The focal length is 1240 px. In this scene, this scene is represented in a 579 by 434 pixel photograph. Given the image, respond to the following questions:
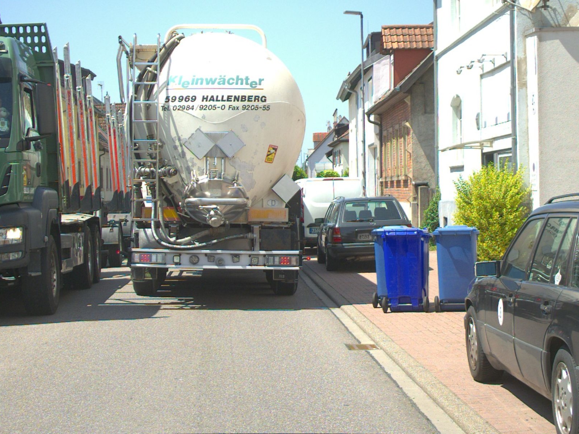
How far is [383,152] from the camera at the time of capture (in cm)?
4980

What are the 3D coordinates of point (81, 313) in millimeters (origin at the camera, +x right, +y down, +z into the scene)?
(-2674, 1239, 15910)

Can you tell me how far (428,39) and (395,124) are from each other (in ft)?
16.1

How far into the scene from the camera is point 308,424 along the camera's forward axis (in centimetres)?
826

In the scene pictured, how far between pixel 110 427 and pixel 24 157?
7.62m

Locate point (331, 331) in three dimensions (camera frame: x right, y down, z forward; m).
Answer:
(0.47, 1.28, 13.96)

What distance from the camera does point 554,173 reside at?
838 inches

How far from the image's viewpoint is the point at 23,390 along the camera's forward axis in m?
9.61

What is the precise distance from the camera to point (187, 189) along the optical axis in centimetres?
1638

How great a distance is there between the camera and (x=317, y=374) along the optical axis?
1049cm

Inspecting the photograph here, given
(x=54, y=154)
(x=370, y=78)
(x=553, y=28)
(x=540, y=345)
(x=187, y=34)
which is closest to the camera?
(x=540, y=345)

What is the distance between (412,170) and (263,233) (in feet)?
75.3

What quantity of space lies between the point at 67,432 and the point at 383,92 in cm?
4218

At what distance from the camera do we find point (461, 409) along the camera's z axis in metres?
8.68

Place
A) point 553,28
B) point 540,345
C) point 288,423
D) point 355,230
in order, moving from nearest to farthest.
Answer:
point 540,345 < point 288,423 < point 553,28 < point 355,230

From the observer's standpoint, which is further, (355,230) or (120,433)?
(355,230)

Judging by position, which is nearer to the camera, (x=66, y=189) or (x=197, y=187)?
(x=197, y=187)

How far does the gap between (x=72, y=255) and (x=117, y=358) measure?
5.75 metres

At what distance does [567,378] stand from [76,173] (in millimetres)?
12067

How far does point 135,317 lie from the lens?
15393 mm

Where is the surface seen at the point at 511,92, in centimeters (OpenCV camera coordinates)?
(424, -235, 2372)

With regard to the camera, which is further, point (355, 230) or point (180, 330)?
point (355, 230)

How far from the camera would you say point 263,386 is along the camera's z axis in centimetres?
983
